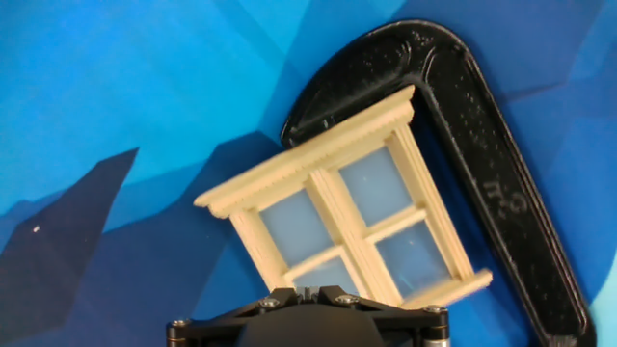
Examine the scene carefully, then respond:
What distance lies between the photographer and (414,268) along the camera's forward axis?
1.036 ft

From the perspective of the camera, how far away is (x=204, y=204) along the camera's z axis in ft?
0.954

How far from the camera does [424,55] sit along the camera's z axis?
0.933 ft

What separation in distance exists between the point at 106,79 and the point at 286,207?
0.496ft

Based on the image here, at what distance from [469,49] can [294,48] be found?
0.378ft

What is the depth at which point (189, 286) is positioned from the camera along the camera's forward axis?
32.0 cm

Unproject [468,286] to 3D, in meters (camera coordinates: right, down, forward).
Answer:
(0.108, 0.074, 0.303)

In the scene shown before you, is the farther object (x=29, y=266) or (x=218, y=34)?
(x=29, y=266)

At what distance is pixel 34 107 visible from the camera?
11.83 inches

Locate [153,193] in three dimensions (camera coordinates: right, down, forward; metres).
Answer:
(-0.113, 0.010, 0.310)

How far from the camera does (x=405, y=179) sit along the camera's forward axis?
30.6 centimetres

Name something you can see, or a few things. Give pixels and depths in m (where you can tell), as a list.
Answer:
- sliding window [352,217]
- black metal clamp [487,165]: 0.297 m

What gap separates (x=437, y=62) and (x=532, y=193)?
0.113m

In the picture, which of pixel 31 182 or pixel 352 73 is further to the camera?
pixel 31 182

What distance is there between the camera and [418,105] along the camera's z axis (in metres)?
0.294

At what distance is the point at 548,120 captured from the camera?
11.94 inches

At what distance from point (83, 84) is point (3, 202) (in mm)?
104
